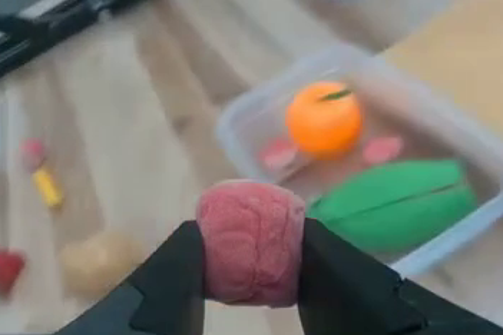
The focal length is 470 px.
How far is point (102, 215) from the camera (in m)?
0.399
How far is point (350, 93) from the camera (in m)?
0.316
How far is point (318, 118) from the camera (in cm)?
31.3
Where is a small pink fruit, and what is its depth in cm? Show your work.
Position in the image: (248, 242)
Edges: (245, 303), (252, 182)
Apparent size = √((252 − 245)² + (303 − 182)²) = 121 px
Actual size ≈ 2.5 cm
Depth = focal length × actual size ÷ apparent size = 470 × 2.5 ÷ 121 = 9.7 cm
